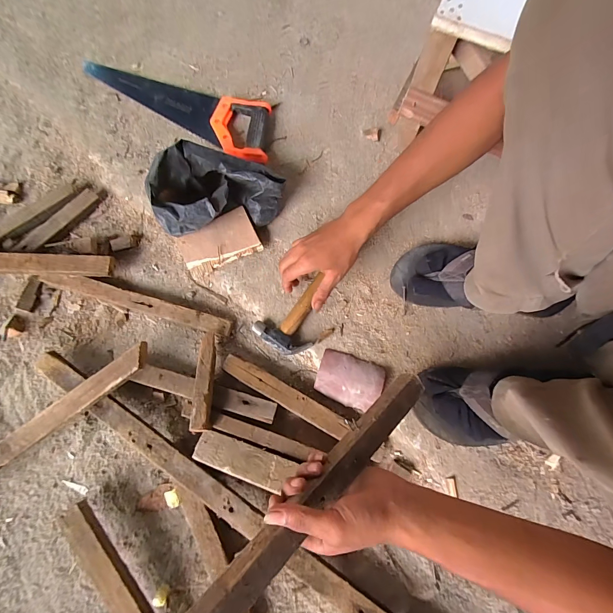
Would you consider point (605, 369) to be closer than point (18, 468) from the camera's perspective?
Yes

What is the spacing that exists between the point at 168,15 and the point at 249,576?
972 mm

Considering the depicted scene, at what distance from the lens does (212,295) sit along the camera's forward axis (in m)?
0.54

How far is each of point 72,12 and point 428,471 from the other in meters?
1.13

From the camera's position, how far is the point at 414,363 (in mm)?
500

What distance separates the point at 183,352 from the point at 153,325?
72 mm

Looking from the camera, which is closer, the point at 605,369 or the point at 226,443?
the point at 605,369

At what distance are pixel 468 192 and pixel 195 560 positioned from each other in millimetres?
739

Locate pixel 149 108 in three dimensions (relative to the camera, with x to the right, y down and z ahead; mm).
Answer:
(-307, -388, 620)

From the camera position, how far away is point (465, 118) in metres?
0.36

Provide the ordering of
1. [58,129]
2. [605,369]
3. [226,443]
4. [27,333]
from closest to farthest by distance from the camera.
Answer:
1. [605,369]
2. [226,443]
3. [27,333]
4. [58,129]

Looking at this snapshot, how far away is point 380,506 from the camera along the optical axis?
278 millimetres

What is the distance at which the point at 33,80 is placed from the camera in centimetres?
64.2

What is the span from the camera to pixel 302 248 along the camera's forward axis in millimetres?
454

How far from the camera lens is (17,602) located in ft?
1.41

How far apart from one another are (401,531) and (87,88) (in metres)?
0.89

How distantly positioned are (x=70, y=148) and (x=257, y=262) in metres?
0.44

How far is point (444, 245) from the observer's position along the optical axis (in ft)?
1.77

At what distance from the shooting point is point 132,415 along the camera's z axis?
460 millimetres

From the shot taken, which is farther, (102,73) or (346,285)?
(102,73)

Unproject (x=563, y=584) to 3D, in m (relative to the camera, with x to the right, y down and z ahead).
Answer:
(0.195, 0.211, 0.241)

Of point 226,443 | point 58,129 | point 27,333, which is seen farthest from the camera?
point 58,129

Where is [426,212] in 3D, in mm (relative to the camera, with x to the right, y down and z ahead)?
(216, -169, 570)
